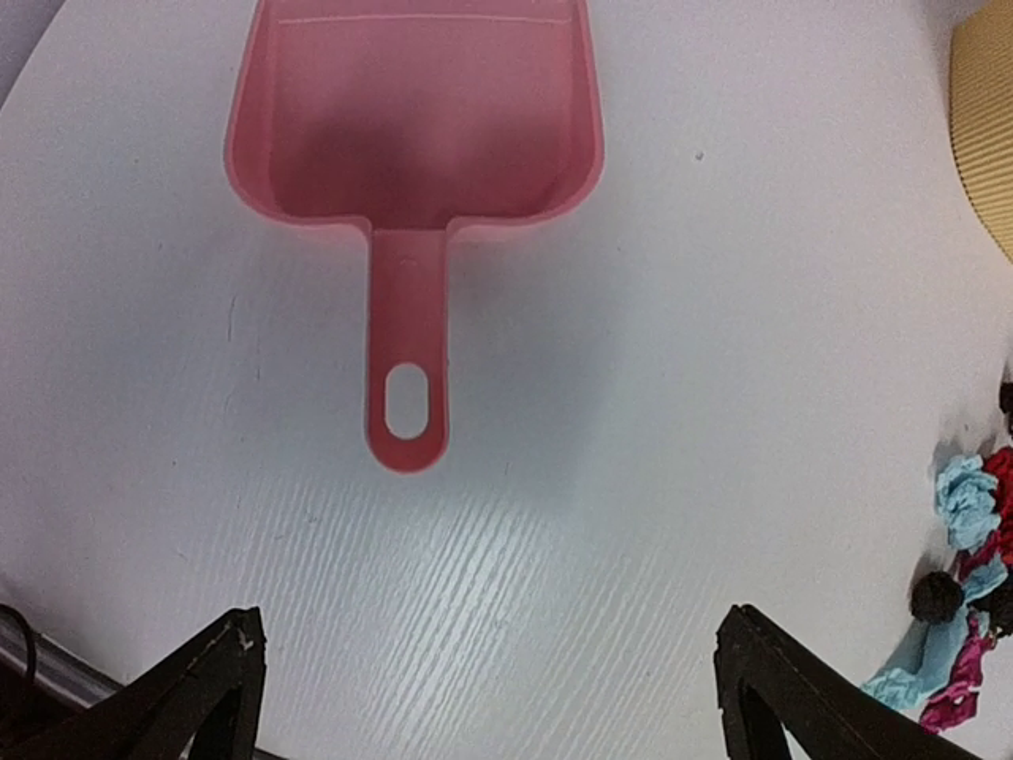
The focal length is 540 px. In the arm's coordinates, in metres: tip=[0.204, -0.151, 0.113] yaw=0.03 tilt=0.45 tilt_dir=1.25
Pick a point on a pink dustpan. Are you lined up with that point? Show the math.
Pink dustpan: at (417, 122)
Going straight down, the gripper lands at: (443, 502)
Gap right in the picture ≈ -0.011 m
Gap up in the picture ≈ 0.150 m
Picture right, in the arm's axes = (cos(yaw), sin(yaw)) = (cos(0.03), sin(0.03)) = (1.000, 0.030)
Picture up, in the arm's axes = (-sin(yaw), cos(yaw)) = (-0.030, 1.000)
Move = gap right · picture right + gap up · picture up = -0.011 · (1.000, 0.030) + 0.150 · (-0.030, 1.000) = (-0.015, 0.150) m
Goal = tip + move = (0.204, -0.151) + (-0.015, 0.150) = (0.189, -0.001) m
Distance to move = √((-0.015)² + 0.150²) = 0.151 m
Lined up (within 0.02 m)? 0.151 ≥ 0.02, so no
